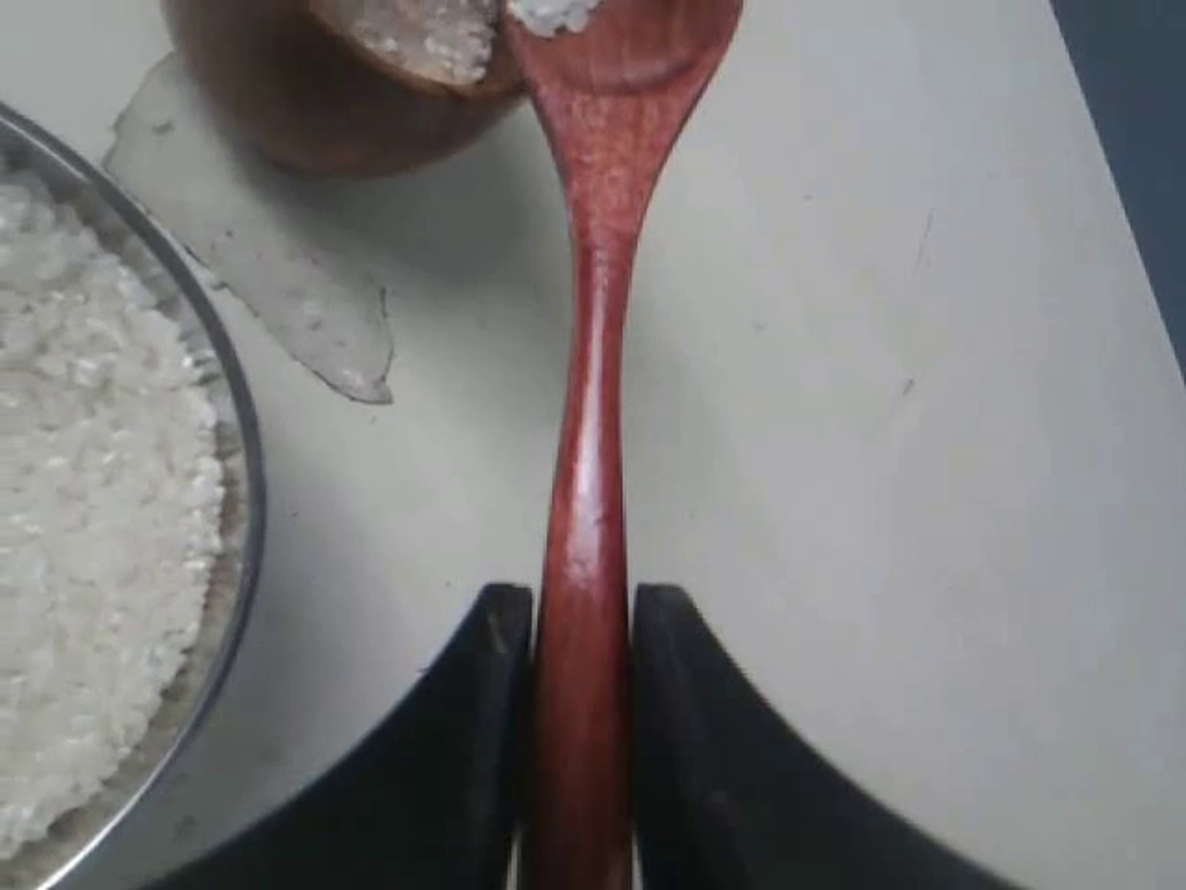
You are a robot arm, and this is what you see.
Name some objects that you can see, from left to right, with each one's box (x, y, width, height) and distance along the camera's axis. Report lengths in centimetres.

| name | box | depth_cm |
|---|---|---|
| metal bowl | [0, 104, 265, 786] | 15.1 |
| white rice | [0, 154, 222, 706] | 15.9 |
| brown wooden bowl | [163, 0, 361, 176] | 17.1 |

